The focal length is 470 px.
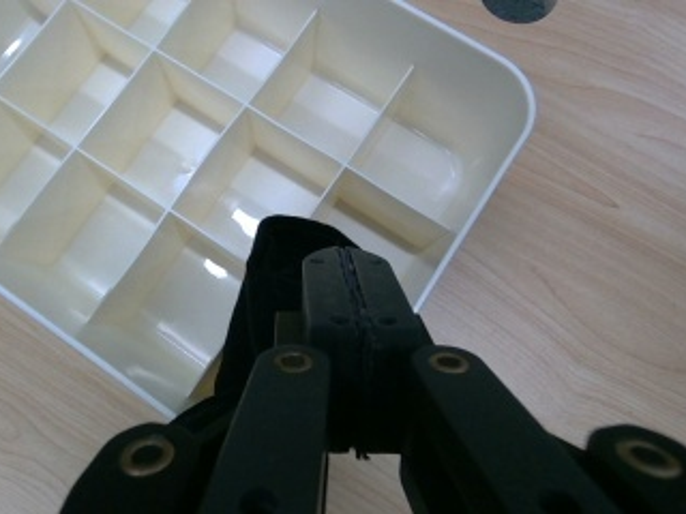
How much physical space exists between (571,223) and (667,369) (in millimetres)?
90

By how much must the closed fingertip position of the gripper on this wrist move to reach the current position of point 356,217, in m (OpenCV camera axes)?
(0.009, -0.029, 0.151)

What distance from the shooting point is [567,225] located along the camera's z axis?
0.895ft

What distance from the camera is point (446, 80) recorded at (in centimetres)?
22.9

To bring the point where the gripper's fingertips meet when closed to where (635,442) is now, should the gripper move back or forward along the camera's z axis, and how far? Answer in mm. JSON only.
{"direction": "back", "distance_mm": 52}

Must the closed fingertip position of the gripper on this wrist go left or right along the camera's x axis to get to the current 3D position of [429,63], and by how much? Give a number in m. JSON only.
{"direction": "right", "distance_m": 0.042}

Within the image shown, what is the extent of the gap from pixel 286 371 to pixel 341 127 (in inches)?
8.87

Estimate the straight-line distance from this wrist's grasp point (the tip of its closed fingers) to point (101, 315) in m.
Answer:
0.147

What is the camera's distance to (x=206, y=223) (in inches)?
10.15

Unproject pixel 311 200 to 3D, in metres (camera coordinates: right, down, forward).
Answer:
(-0.018, -0.032, 0.264)

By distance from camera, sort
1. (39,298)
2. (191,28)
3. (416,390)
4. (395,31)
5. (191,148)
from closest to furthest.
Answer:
(416,390), (39,298), (395,31), (191,28), (191,148)

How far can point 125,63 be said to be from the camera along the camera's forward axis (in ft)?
0.878

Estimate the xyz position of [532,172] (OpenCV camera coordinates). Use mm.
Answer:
(108, -49, 278)

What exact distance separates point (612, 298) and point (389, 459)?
149 mm

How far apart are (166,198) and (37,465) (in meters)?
0.159

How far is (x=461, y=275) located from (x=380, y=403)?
0.193m

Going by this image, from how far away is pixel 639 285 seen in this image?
0.269 metres

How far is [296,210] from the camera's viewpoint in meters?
0.262

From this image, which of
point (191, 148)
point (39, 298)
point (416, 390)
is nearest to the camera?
point (416, 390)

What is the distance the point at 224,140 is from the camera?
0.729ft

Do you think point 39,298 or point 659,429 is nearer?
point 39,298

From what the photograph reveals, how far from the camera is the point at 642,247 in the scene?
273 mm

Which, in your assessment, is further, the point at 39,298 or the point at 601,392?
the point at 601,392

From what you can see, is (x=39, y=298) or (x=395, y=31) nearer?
(x=39, y=298)

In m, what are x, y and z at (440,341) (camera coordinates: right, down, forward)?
(0.052, 0.046, 0.256)

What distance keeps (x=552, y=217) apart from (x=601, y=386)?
0.094 meters

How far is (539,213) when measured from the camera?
0.273 metres
